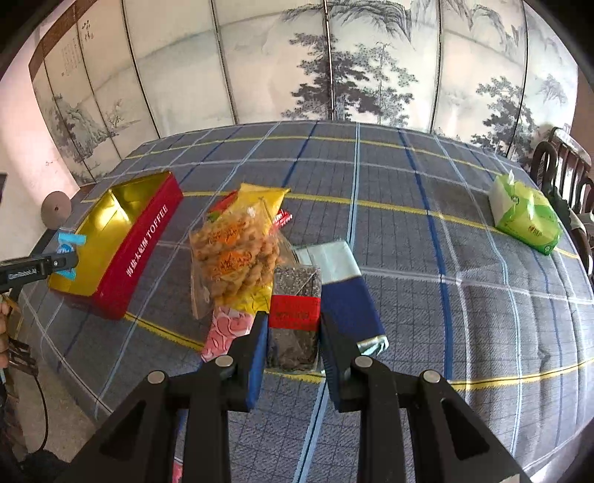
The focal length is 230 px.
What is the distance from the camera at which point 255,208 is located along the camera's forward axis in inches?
9.16

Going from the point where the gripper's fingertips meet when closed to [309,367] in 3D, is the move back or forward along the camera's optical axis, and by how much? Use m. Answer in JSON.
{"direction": "back", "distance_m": 0.025}

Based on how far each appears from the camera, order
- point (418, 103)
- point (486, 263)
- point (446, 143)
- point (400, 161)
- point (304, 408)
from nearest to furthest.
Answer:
point (304, 408), point (486, 263), point (400, 161), point (446, 143), point (418, 103)

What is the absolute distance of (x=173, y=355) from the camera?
0.176 m

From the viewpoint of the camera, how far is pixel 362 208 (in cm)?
27.7

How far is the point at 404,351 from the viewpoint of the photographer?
0.163 metres

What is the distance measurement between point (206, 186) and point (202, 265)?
20.3cm

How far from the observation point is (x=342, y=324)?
169 mm

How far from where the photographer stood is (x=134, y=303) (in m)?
0.216

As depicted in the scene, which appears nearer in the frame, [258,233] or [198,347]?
[198,347]

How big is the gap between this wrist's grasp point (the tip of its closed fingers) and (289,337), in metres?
0.023

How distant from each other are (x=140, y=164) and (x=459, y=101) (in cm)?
128.7

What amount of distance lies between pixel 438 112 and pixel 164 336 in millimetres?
1230

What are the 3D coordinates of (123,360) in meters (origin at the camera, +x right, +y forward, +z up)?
(-0.175, 0.170, -0.107)

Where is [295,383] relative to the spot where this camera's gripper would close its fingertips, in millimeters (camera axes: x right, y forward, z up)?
(1, 28, -61)

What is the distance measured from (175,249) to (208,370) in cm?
23.4

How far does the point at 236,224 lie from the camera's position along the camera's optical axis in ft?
0.730

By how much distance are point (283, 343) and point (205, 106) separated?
1.229 metres

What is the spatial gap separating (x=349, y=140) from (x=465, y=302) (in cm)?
37.8

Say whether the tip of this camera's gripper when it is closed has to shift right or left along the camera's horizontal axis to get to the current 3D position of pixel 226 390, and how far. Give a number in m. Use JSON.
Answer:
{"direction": "left", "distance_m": 0.023}

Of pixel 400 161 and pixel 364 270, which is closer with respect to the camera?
pixel 364 270

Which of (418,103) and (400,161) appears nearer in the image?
(400,161)

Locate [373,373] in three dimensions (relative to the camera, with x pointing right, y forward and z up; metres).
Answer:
(0.028, 0.068, -0.040)

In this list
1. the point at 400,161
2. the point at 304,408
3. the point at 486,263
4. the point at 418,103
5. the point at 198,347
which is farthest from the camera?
the point at 418,103

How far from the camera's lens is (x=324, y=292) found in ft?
0.619

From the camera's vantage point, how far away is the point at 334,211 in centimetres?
27.6

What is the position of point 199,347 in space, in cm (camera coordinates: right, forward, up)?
(-8.3, 18.1, -8.1)
